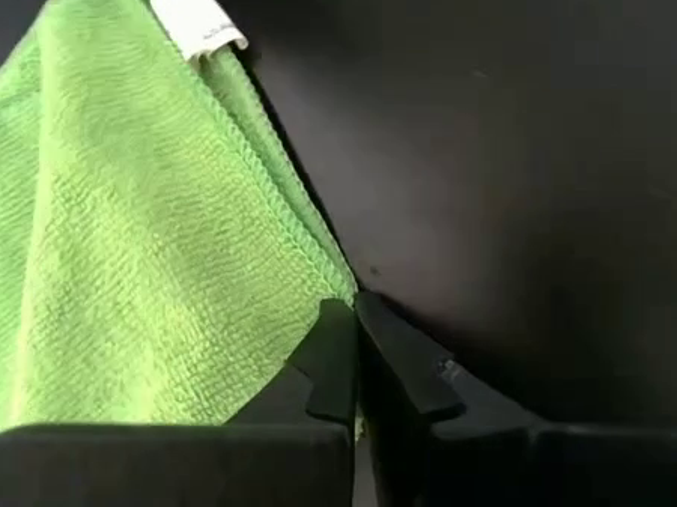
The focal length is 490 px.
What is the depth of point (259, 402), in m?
0.06
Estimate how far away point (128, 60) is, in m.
0.12
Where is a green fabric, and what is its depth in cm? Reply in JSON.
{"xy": [85, 282], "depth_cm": 11.3}
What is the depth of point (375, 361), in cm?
8.3
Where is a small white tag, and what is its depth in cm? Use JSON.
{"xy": [200, 29], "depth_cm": 11.4}
